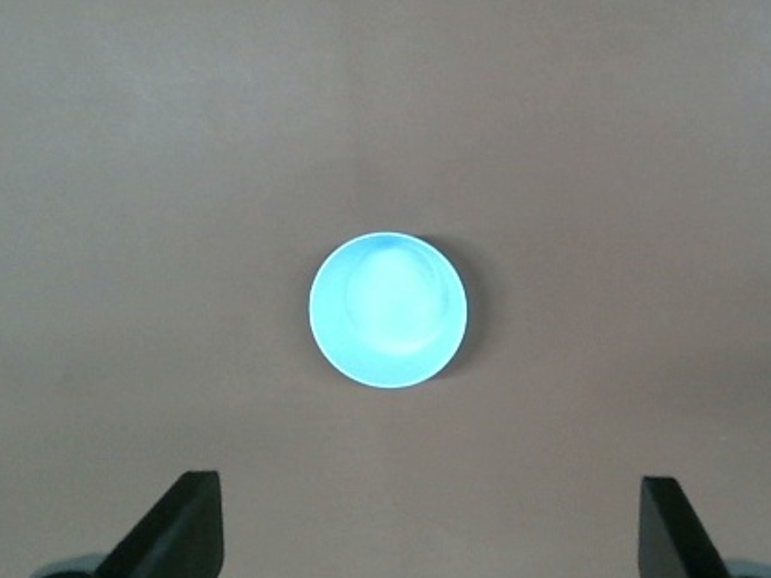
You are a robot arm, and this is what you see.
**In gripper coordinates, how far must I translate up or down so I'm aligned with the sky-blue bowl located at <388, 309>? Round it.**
down 2 inches

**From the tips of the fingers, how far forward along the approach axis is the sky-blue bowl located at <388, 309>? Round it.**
16 inches

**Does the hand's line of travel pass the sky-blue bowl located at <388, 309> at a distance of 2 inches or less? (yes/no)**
no

